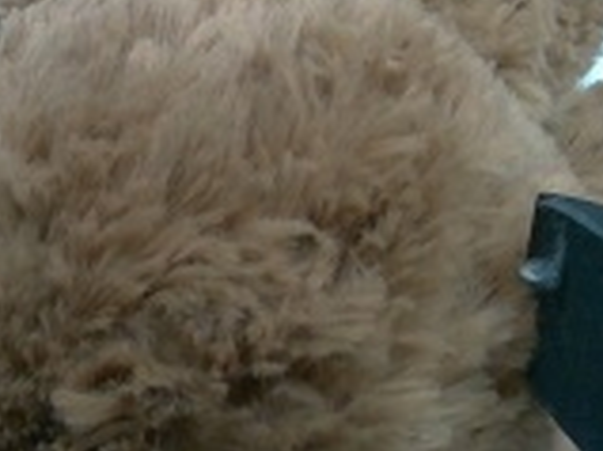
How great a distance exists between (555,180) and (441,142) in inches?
0.79

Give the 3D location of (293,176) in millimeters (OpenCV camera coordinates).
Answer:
(-1, -5, 88)

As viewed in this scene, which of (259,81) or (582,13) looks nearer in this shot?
(259,81)

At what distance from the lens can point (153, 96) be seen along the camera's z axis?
0.092 m

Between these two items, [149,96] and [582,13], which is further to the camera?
[582,13]

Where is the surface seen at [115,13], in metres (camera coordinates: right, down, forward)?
(-0.024, -0.027, 0.102)

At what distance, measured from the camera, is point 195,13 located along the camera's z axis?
0.332ft

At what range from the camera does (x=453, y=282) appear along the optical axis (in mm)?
92

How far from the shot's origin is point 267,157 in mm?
89

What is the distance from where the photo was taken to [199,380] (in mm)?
82

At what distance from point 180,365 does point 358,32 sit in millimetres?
46

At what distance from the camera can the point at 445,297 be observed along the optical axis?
9.2cm

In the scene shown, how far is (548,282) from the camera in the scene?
0.316ft

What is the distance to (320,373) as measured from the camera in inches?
3.33

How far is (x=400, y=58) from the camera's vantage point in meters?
0.100

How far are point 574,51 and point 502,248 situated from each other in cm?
8.8

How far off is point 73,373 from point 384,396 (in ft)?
0.104

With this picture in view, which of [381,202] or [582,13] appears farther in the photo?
[582,13]

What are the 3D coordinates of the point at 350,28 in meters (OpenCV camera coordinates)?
(0.006, -0.024, 0.101)

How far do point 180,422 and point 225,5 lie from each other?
5.2cm

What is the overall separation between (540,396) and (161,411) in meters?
0.043
